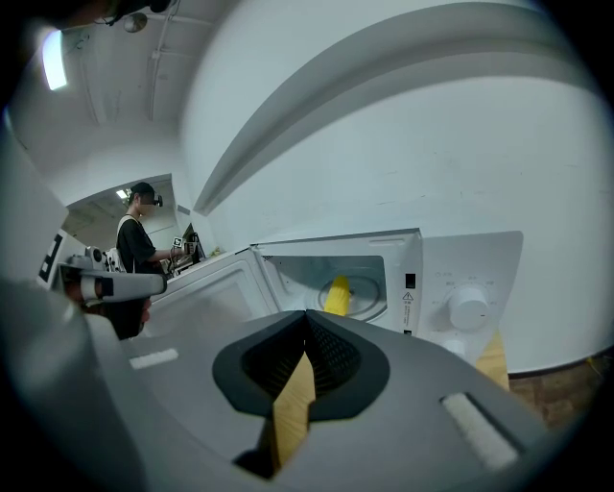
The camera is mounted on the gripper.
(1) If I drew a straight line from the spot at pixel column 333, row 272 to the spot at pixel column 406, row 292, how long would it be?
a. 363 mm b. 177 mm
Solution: a
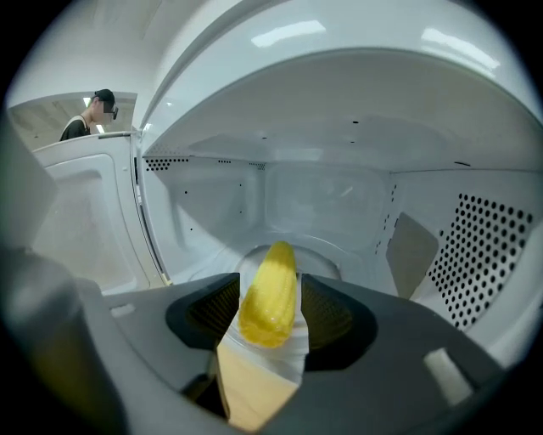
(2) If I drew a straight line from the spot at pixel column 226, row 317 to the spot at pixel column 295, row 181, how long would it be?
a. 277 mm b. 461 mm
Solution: a
